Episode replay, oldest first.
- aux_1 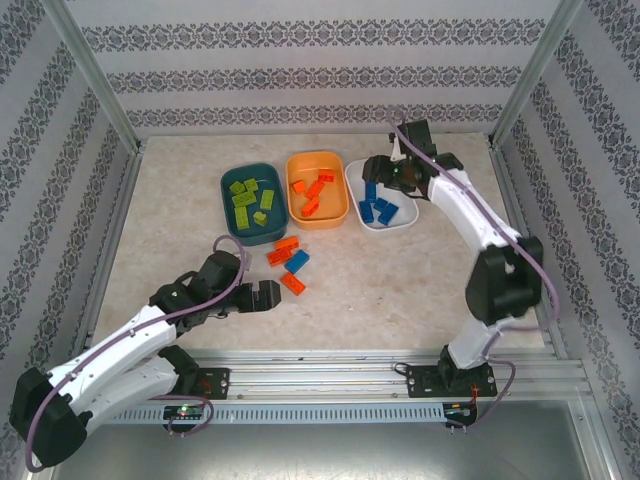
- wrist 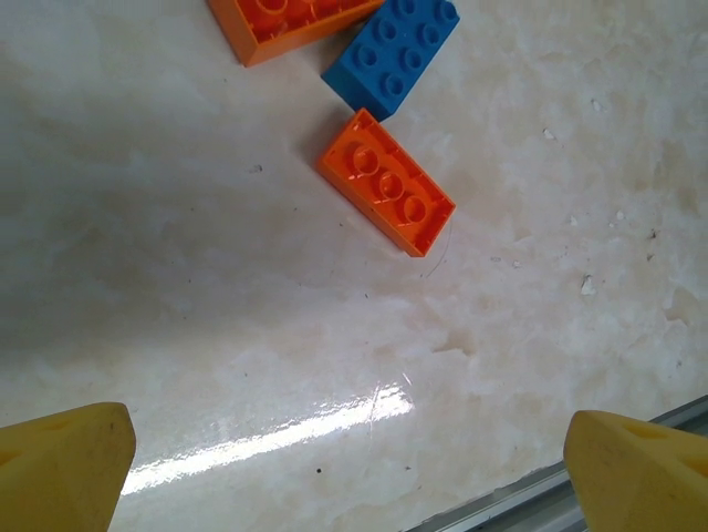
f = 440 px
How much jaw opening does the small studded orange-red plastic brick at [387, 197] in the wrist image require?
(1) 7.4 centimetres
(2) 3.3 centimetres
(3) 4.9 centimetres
2
